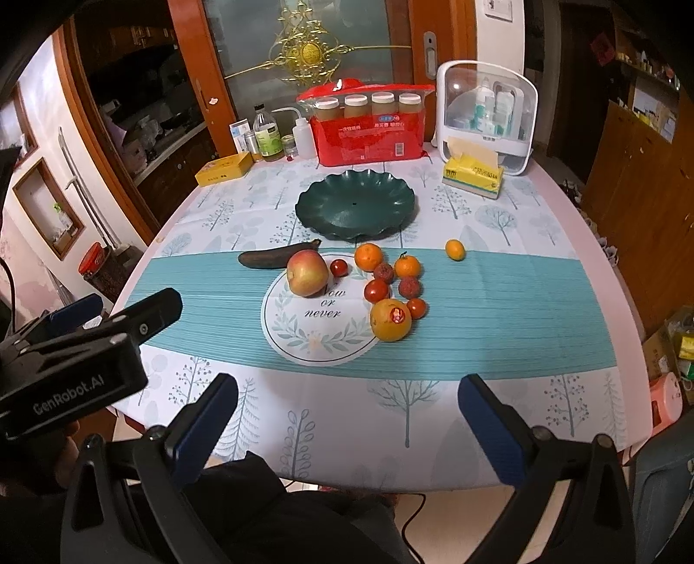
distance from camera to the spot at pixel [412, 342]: 340 millimetres
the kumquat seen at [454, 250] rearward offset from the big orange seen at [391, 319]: 87 millimetres
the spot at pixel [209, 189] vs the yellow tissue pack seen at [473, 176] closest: the yellow tissue pack seen at [473, 176]
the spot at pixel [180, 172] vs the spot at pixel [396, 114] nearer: the spot at pixel [396, 114]
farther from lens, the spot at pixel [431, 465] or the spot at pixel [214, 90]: the spot at pixel [214, 90]
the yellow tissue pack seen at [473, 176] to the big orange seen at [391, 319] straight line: 411 millimetres
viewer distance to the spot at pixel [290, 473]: 258 millimetres
